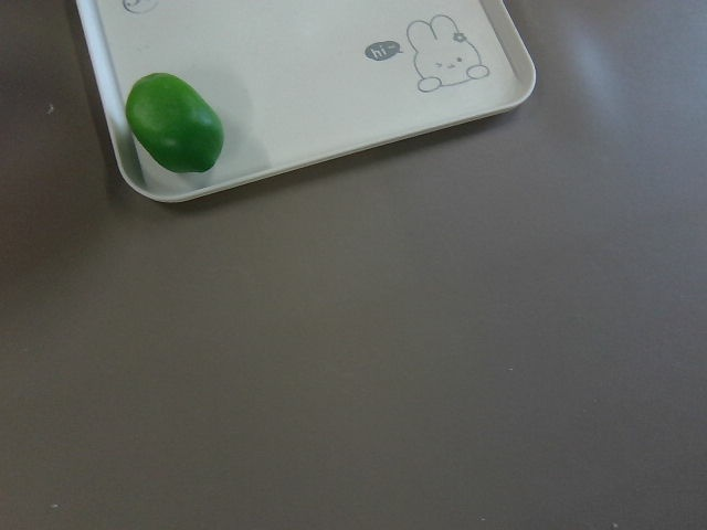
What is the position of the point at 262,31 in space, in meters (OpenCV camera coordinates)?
(-0.068, -0.177, 0.383)

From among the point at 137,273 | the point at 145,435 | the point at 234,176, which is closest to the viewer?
the point at 145,435

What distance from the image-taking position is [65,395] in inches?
11.89

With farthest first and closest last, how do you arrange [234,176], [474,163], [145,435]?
1. [474,163]
2. [234,176]
3. [145,435]

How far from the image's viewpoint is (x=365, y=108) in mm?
375

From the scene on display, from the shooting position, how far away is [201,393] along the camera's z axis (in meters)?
0.31

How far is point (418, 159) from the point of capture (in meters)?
0.37

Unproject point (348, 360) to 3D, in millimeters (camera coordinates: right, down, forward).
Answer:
(-4, 59, 327)

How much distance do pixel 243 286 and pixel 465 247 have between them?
15.3cm

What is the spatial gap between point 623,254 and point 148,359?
0.33m

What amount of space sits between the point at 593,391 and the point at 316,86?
11.28 inches

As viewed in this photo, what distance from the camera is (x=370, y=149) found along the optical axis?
14.53 inches

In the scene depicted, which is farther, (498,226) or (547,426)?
(498,226)

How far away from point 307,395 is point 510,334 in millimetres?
141

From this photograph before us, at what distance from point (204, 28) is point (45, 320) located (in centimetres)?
23.3

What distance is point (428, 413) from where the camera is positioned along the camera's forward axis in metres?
0.32

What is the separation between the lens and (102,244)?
328mm

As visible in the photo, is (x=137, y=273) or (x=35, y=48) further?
(x=35, y=48)

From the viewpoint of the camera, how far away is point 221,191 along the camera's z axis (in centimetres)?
34.7

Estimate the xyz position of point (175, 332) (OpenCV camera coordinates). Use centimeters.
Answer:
(-11.1, 4.0, 31.9)

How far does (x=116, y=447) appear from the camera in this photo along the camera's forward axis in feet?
0.98

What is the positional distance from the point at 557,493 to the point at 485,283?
13.9 centimetres

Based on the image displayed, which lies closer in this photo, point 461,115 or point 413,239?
point 413,239
